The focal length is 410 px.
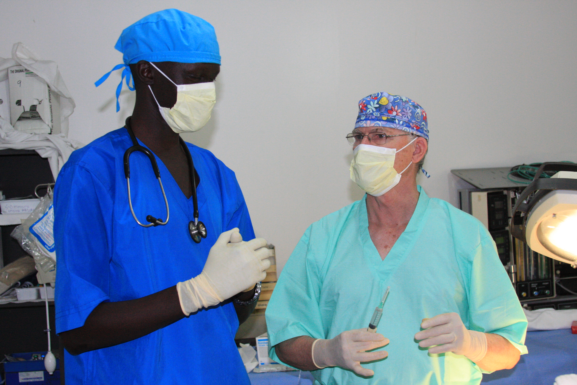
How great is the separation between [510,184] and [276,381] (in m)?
1.73

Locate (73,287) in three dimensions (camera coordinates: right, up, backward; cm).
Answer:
(-47, -21, -90)

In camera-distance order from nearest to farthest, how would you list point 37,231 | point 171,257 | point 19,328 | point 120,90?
1. point 171,257
2. point 120,90
3. point 37,231
4. point 19,328

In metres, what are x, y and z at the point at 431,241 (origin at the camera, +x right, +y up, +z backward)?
(0.42, -0.14, -1.22)

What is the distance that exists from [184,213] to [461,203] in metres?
2.16

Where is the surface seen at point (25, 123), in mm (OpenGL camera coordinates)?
(-1441, 376, -2262)

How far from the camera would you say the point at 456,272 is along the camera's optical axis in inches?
46.3

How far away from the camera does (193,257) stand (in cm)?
109

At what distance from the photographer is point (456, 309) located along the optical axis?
1148 mm

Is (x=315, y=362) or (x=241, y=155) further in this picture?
(x=241, y=155)

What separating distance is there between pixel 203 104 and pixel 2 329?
217 cm

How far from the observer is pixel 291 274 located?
4.21ft

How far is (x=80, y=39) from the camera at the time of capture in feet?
8.38

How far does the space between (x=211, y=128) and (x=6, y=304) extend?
1.47 metres

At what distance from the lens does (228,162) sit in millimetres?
2688

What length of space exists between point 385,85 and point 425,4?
23.7 inches

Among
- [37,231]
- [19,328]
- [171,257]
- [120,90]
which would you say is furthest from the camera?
[19,328]

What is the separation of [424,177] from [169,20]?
2.13m

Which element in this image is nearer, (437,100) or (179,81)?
(179,81)

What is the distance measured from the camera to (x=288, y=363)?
1.19 metres

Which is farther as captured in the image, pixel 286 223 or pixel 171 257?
pixel 286 223

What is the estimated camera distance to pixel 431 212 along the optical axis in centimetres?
127

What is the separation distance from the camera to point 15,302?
208 cm
